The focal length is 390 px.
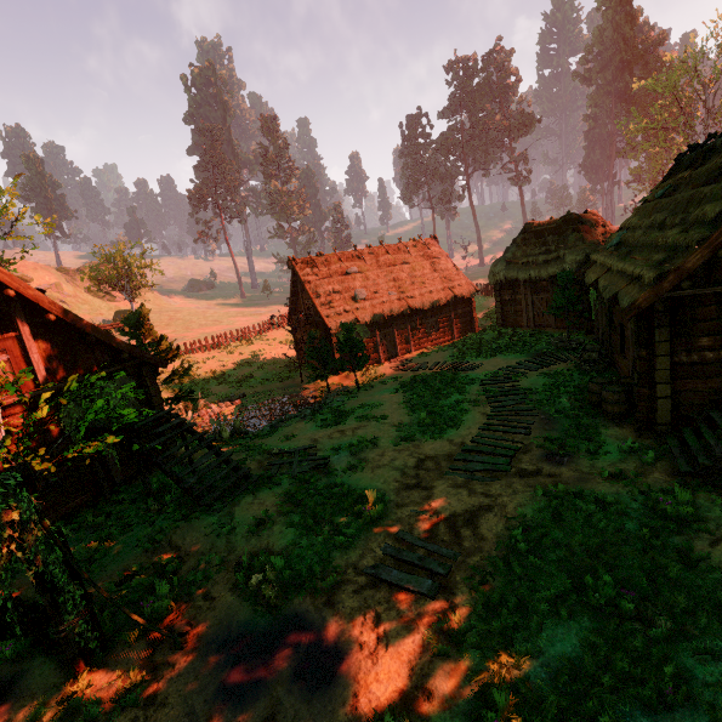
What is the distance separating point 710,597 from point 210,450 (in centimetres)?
1117

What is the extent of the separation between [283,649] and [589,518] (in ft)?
19.2

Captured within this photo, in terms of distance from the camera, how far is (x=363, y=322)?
996 inches

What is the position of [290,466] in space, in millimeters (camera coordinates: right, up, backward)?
(-2125, -3217, -12014)

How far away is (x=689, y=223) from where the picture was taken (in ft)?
34.4

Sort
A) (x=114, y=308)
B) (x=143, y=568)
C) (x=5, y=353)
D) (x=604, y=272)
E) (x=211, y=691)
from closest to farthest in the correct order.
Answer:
(x=211, y=691), (x=143, y=568), (x=5, y=353), (x=604, y=272), (x=114, y=308)

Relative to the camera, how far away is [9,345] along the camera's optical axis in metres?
10.8

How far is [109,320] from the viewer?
50.5m

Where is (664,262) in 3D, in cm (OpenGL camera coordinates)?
(780, 253, -969)

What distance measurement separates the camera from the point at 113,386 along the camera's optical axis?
41.7 ft

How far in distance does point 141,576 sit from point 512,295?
2367 centimetres

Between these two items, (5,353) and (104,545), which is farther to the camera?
(5,353)

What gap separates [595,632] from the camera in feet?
17.7

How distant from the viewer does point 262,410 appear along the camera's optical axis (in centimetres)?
2308

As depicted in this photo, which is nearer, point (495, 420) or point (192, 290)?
point (495, 420)

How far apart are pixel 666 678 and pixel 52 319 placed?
49.0 feet

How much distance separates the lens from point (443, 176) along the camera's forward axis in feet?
226

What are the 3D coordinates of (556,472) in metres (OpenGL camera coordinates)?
(4.77, -2.71, -9.38)

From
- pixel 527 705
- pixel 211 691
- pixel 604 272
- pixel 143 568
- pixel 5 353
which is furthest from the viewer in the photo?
pixel 604 272

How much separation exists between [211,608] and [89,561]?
12.8ft

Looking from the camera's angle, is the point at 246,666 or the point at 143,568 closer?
the point at 246,666

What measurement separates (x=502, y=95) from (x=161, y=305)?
2657 inches

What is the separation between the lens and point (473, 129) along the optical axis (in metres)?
69.8
